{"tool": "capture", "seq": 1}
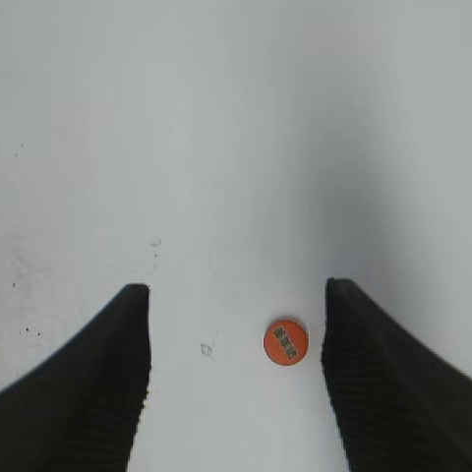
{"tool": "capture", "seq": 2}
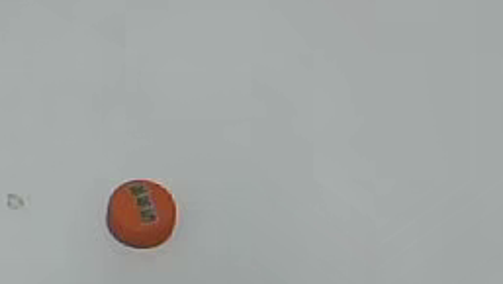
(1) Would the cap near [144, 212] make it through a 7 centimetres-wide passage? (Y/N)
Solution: Y.
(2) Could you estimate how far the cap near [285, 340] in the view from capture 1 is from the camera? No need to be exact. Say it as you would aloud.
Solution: Thirty-one centimetres.
